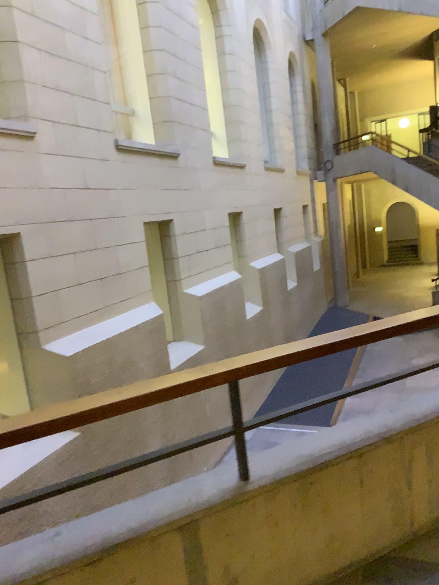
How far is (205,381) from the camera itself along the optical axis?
5.35ft

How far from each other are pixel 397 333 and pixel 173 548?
3.83 ft

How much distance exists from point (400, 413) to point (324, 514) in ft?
1.87

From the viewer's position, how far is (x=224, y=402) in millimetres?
1718

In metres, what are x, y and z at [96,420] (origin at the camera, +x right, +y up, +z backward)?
(-0.38, -0.41, -1.50)

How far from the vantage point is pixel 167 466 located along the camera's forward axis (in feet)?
5.72

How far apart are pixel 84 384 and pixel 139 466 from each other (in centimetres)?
34

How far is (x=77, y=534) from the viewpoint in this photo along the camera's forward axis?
5.13 feet

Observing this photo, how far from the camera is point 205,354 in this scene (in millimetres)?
1830

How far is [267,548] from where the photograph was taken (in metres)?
1.76

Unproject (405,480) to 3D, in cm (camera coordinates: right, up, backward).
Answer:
(78, -81, -204)

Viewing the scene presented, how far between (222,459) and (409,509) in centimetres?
88

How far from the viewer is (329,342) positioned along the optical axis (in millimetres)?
1867

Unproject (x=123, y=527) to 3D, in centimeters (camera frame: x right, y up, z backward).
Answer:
(-31, -79, -158)

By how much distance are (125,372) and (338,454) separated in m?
0.89

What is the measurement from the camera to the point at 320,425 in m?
2.03

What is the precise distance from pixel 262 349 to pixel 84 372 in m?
0.65

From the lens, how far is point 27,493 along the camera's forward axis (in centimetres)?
146
